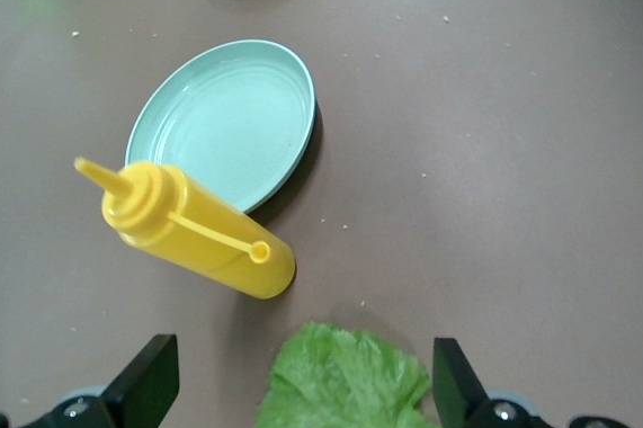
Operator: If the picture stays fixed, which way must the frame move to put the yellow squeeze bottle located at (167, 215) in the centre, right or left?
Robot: left
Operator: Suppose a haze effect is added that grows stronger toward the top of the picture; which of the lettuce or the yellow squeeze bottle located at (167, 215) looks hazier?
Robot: the yellow squeeze bottle
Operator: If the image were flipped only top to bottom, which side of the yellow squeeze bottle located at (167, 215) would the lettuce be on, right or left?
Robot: right
